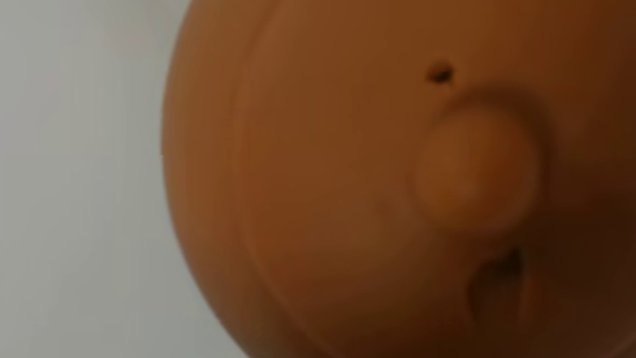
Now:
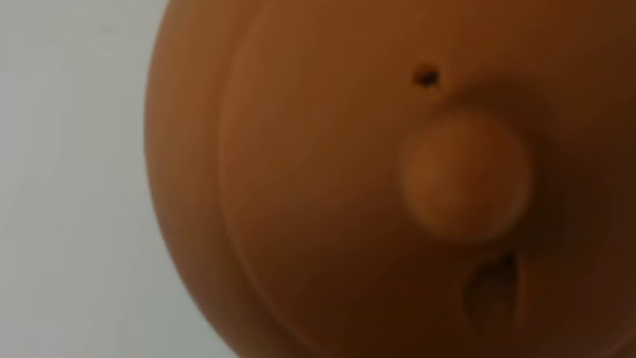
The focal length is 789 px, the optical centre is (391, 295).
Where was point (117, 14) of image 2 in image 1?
out of view
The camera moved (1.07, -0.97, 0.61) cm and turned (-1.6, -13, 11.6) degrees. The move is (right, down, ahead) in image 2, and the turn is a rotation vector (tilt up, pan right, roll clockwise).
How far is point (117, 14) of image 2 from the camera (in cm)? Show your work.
Same point in image 1: out of view, so can't triangulate
Estimated depth ≈ 37.5 cm
